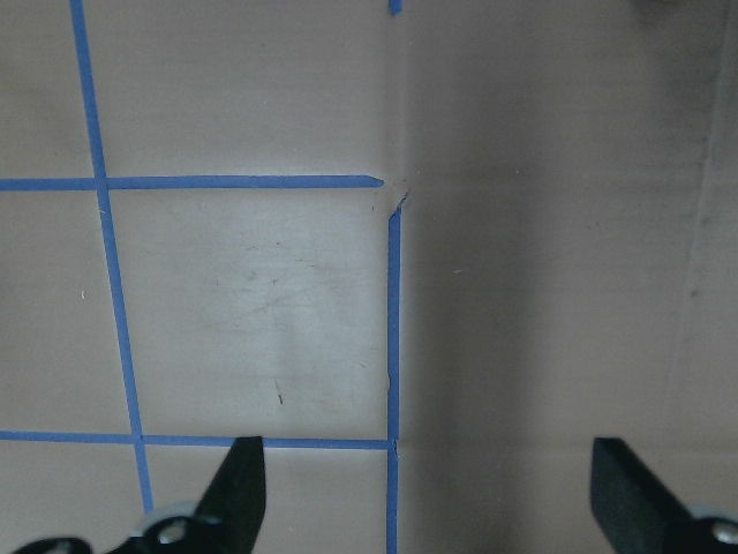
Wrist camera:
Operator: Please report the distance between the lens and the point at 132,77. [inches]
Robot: about 16.2 in
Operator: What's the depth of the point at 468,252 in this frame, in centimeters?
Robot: about 43.8 cm
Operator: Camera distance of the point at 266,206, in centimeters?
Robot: about 43.5 cm
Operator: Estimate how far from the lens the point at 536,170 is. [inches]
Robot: about 16.5 in
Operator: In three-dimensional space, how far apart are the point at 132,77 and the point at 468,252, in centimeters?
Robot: about 29.4 cm
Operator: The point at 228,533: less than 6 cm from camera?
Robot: no
